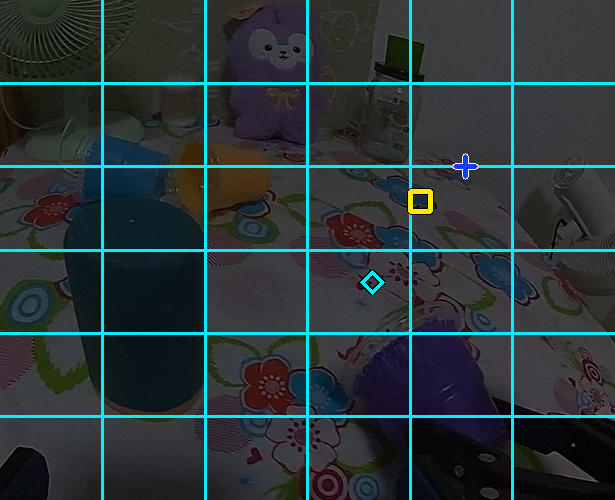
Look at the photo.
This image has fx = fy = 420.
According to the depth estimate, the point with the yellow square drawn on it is 20.1 inches from the camera.
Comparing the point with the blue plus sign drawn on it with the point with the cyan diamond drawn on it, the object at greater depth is the point with the blue plus sign drawn on it.
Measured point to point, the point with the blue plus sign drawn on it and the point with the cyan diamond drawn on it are 22.6 inches apart.
